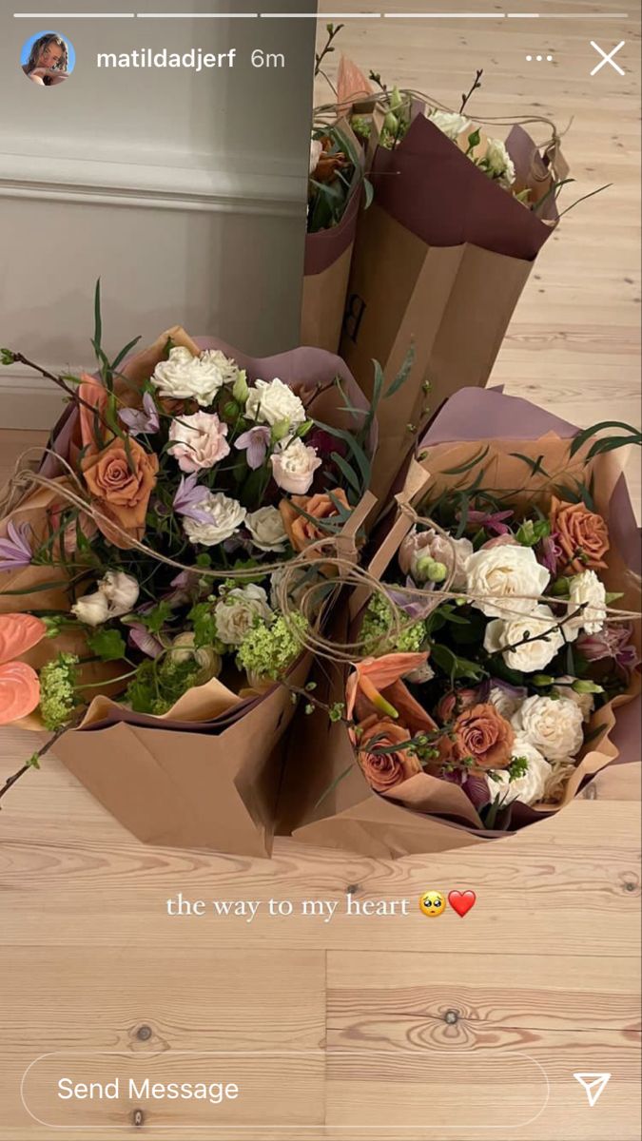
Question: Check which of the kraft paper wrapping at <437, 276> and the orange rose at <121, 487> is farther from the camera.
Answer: The kraft paper wrapping

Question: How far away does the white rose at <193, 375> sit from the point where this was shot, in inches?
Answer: Approx. 30.7 in

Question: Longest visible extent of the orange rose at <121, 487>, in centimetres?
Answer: Approx. 7.7 cm

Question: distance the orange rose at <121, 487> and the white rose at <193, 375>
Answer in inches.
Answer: Approx. 3.8 in

